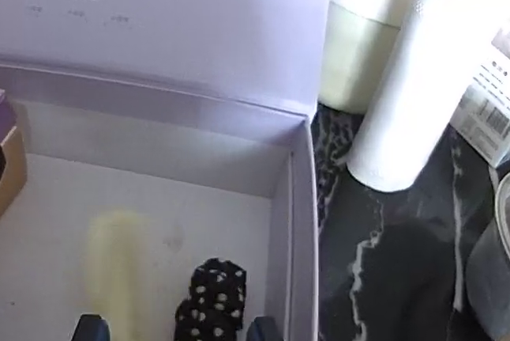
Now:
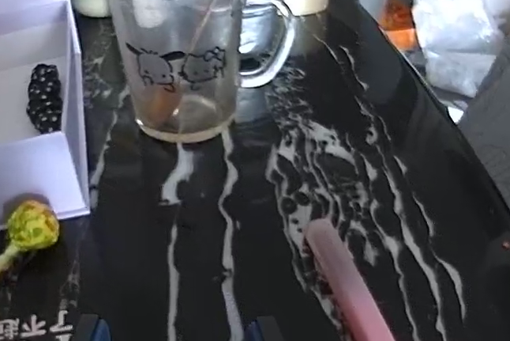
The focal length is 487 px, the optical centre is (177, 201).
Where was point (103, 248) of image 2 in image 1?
out of view
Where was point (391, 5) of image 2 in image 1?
out of view
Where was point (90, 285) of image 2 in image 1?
out of view
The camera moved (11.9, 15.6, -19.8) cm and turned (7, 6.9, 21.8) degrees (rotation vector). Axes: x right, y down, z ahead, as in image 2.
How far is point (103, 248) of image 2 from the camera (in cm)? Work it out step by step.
Match in image 1: out of view, so can't triangulate
Depth by eye ~ 26.7 cm
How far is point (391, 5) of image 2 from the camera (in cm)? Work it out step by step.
Match in image 1: out of view, so can't triangulate
Depth by eye ~ 193.0 cm
